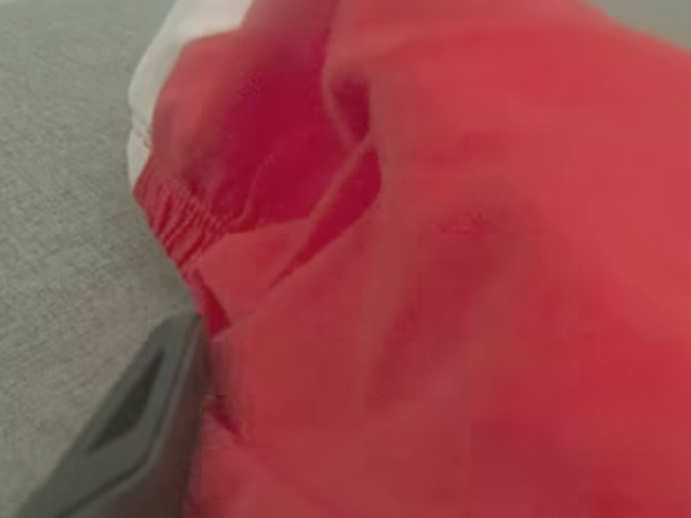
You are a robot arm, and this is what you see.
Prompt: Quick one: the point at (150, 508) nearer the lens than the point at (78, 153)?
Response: yes

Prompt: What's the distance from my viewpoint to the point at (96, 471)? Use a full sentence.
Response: The camera depth at the point at (96, 471) is 3.2 in.

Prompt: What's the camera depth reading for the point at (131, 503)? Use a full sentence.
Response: Relative to the camera, the point at (131, 503) sits at a depth of 3.1 in.

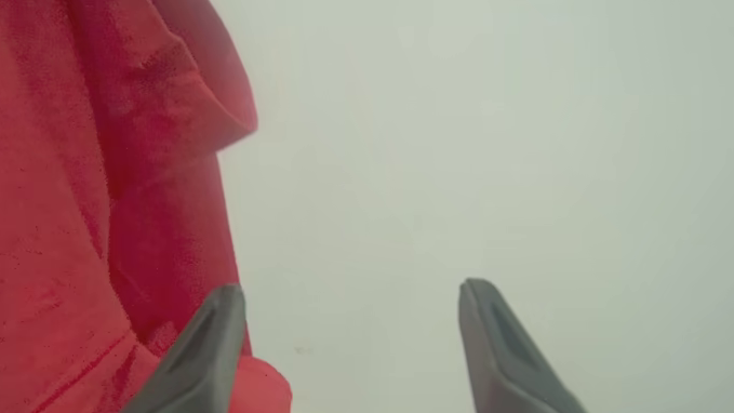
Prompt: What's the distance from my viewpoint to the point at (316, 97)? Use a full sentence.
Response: The camera depth at the point at (316, 97) is 25.4 in.

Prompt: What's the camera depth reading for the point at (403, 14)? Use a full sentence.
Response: Relative to the camera, the point at (403, 14) sits at a depth of 22.6 in.

